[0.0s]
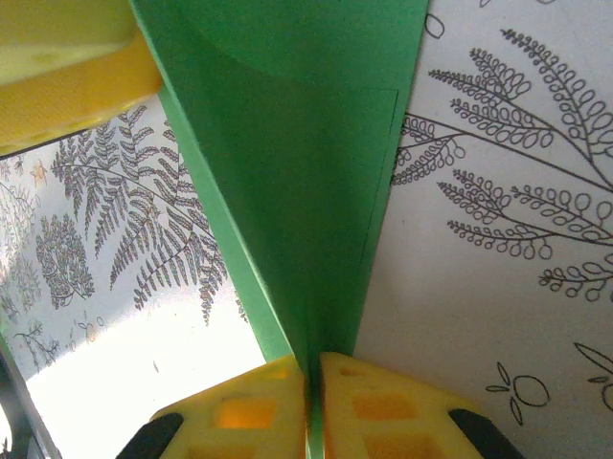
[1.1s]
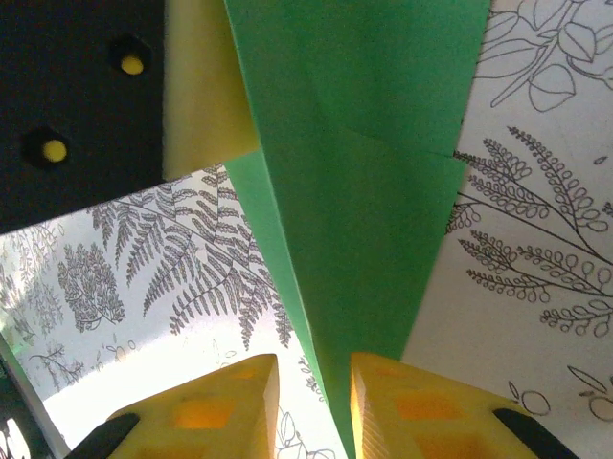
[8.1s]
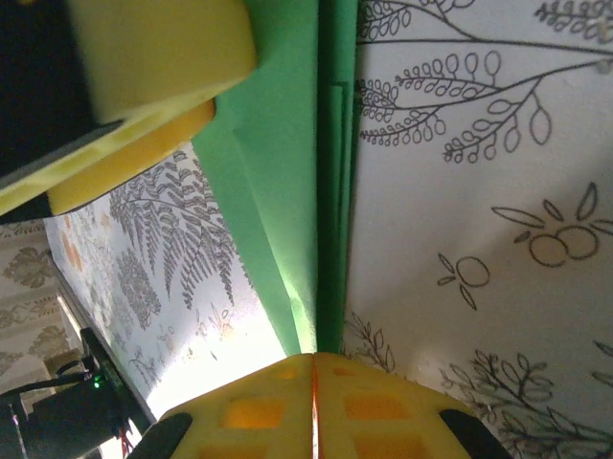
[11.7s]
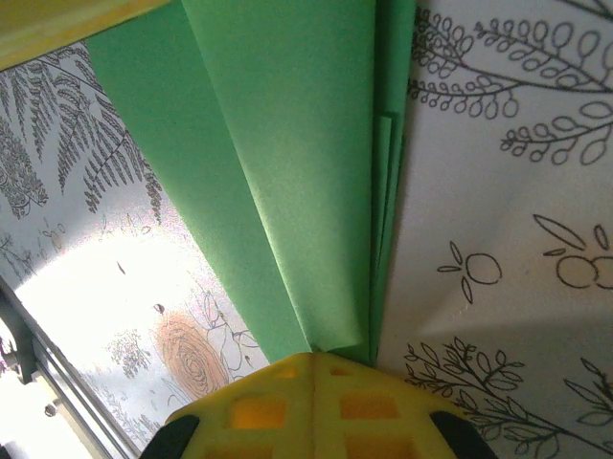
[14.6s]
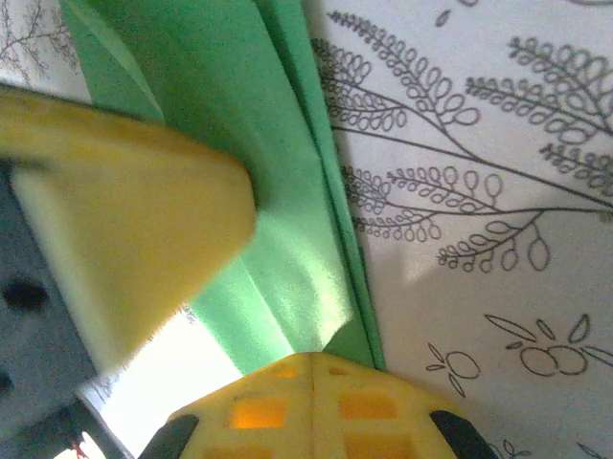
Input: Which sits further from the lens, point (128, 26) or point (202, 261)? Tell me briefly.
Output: It's point (128, 26).
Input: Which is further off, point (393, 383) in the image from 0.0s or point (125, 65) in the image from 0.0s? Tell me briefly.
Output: point (125, 65) in the image from 0.0s
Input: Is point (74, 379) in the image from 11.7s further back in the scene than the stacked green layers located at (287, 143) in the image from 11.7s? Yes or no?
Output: Yes
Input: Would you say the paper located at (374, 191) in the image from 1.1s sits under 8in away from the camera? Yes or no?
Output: Yes
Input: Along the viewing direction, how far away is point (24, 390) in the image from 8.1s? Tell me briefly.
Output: 13.2in.
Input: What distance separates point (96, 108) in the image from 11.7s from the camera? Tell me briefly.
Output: It's about 4.6in away.
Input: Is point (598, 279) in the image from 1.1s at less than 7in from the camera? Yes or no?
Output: Yes
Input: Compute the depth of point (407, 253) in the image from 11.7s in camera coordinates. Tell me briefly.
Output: Approximately 2.7in.
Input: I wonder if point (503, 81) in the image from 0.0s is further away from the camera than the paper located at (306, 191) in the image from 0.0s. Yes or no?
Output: No
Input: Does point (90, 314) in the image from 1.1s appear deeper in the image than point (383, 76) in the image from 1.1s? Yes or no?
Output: Yes
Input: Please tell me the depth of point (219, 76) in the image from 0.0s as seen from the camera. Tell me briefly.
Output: 3.5in, roughly.
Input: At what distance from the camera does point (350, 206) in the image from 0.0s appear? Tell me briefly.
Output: About 3.3in.
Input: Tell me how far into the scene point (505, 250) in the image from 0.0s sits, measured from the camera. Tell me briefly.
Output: Roughly 2.7in from the viewpoint.
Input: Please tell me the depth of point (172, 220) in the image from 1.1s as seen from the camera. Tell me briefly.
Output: 6.3in from the camera.
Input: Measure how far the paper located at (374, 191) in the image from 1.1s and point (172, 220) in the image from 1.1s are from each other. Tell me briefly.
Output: roughly 3.9in
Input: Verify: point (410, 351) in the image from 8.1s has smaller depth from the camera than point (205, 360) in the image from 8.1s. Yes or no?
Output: Yes
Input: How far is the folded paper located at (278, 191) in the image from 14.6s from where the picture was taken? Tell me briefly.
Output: Approximately 3.1in.
